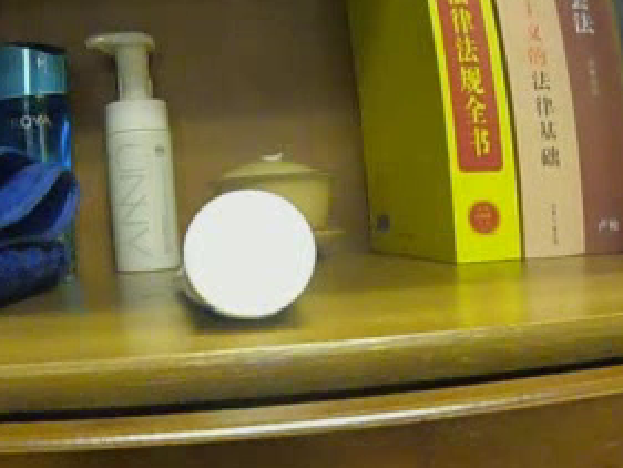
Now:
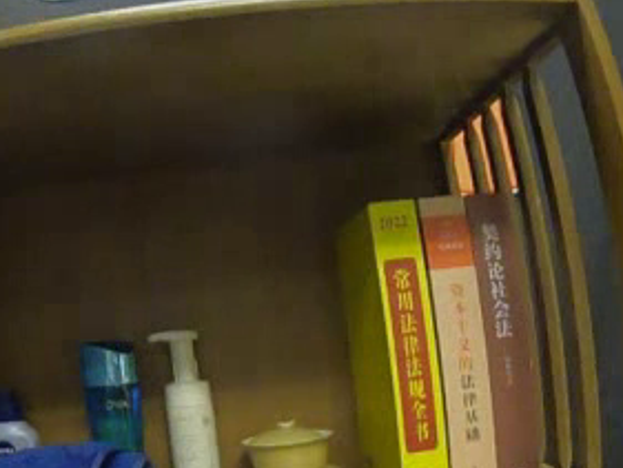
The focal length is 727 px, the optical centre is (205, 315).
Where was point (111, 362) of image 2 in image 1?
[31, 65]
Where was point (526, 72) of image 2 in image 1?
out of view
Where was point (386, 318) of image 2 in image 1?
out of view
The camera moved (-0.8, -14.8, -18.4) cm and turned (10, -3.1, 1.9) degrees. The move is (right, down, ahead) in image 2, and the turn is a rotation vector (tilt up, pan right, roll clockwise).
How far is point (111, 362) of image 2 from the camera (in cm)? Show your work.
Same point in image 1: (31, 65)
Lens distortion: too large to triangulate
Depth ~ 66.6 cm
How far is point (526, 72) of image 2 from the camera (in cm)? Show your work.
Same point in image 1: out of view, so can't triangulate
Depth ~ 49.2 cm
